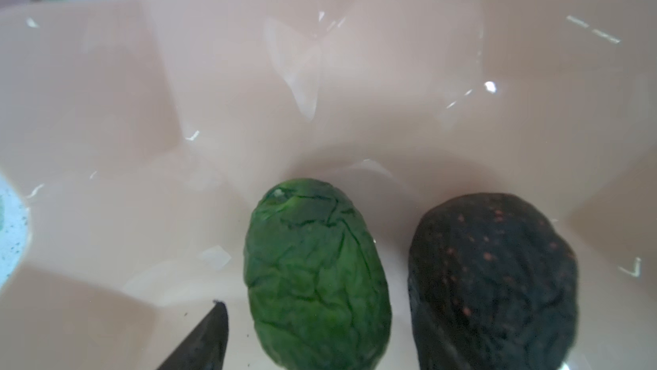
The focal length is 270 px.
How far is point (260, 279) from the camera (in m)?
0.098
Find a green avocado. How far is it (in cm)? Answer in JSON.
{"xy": [316, 282], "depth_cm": 9.5}
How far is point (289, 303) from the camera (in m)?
0.095
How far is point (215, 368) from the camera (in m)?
0.085
